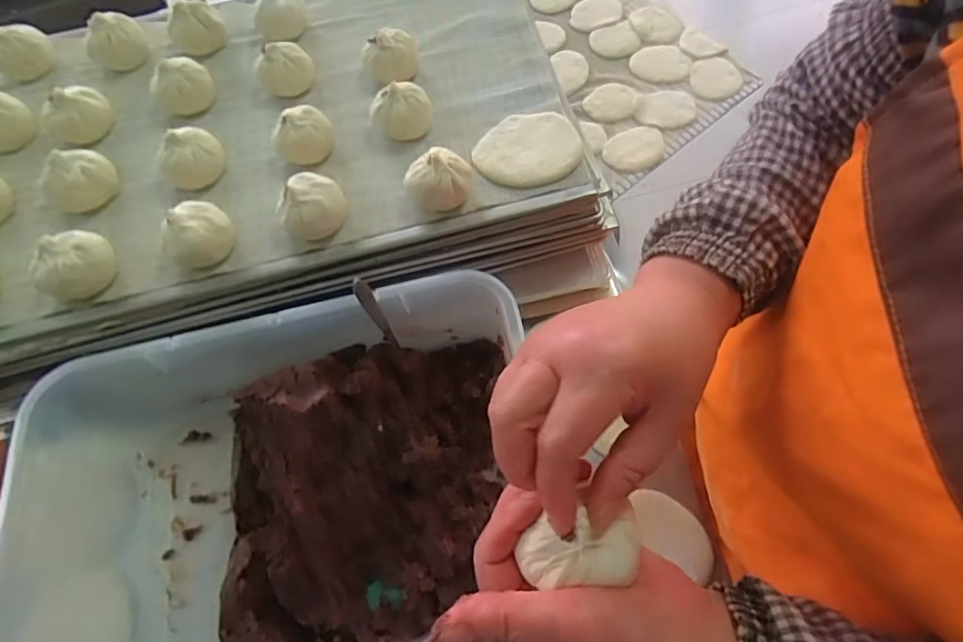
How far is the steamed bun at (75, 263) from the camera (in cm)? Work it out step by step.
Endpoints: (32, 269), (118, 269)
Real size ~ 7.2 cm
Size in the image = 118 - 32 = 86 px
Focal length ~ 550 px
Depth = focal length * real size / size in the image = 550 * 7.2 / 86 = 46.0 cm
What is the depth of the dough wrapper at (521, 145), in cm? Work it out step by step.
Endpoints: (471, 160), (584, 143)
Real size ~ 10.8 cm
Size in the image = sqrt((584 - 471)**2 + (160 - 143)**2) = 114 px
Depth = focal length * real size / size in the image = 550 * 10.8 / 114 = 52.1 cm
